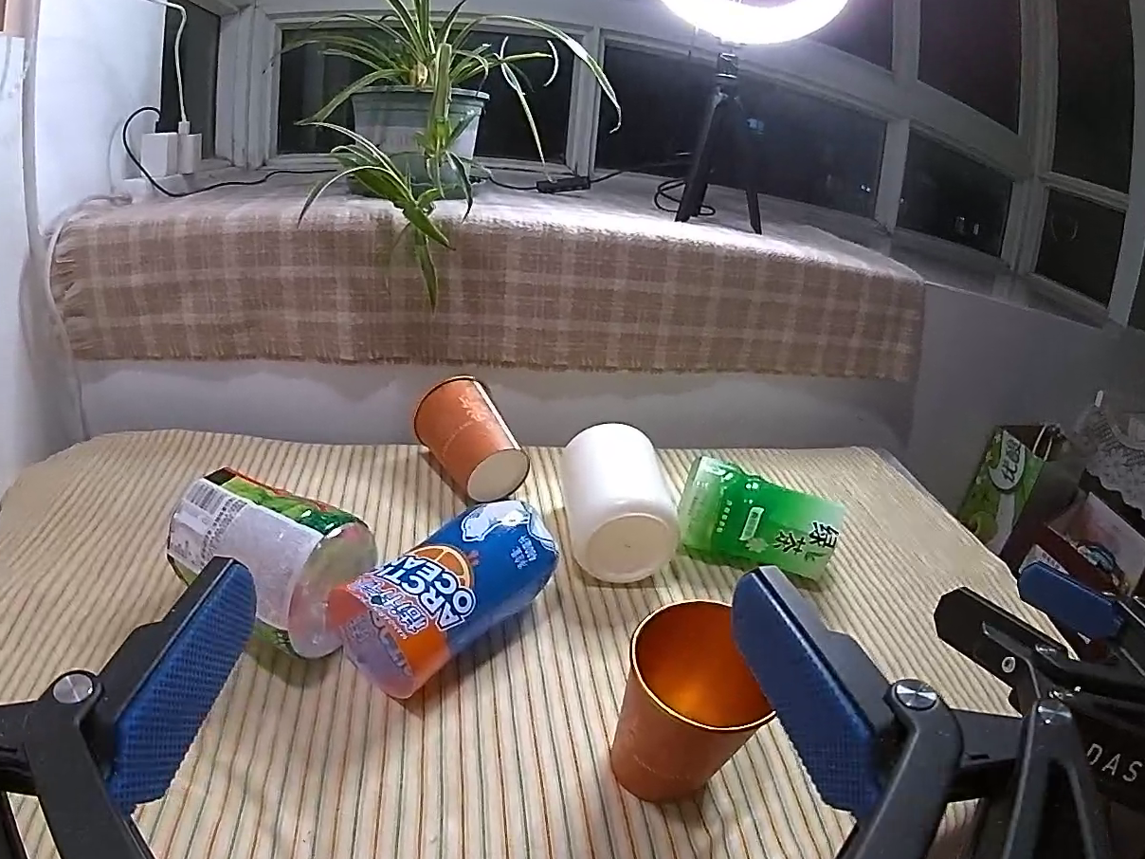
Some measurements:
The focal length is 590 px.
- If a depth image from this camera shows near things brighter, would the blue-orange bottle located at (448, 624) appear brighter than the orange paper cup located at (467, 434)?
- yes
- Is it correct to say that the blue-orange bottle located at (448, 624) sits nearer to the camera than the orange paper cup located at (467, 434)?
- yes
- Which half of a non-mirrored copy of this photo contains the green tea bottle located at (761, 529), right or left?
- right
- Which of the two gets the larger horizontal pixel coordinate, the blue-orange bottle located at (448, 624) or the green tea bottle located at (761, 529)?
- the green tea bottle
